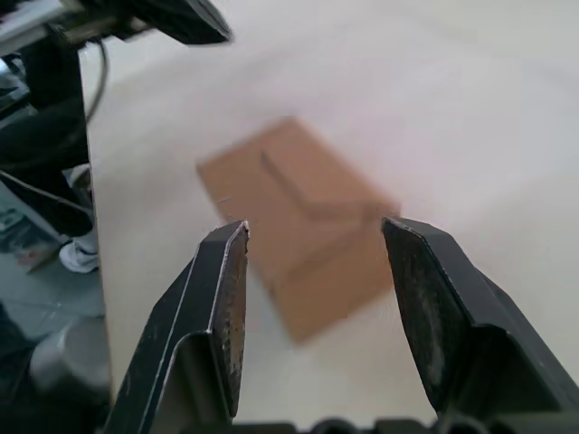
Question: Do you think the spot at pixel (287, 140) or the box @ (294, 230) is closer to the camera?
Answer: the box @ (294, 230)

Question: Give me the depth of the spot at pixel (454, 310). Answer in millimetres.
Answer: 62 millimetres

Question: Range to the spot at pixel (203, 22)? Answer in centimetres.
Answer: 20.1 centimetres

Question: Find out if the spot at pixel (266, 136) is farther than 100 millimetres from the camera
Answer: yes

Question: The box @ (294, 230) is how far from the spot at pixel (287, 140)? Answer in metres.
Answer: 0.065 metres

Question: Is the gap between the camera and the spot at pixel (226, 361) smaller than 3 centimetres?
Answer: no

